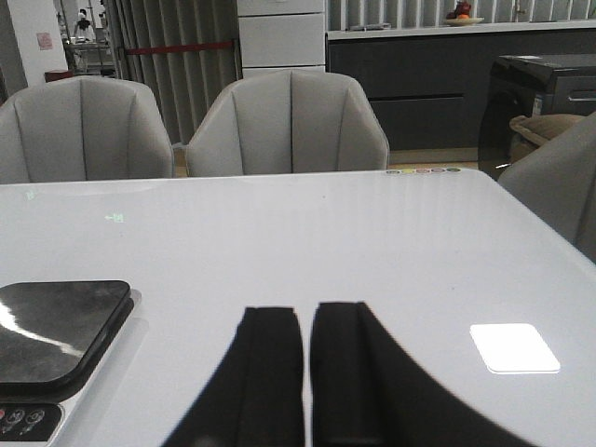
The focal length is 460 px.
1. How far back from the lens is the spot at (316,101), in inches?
Around 44.0 inches.
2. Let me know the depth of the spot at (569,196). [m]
0.722 metres.
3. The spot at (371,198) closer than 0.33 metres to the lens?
Nope
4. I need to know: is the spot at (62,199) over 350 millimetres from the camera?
Yep
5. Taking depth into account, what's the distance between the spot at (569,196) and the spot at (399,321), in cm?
I get 45.5 centimetres.
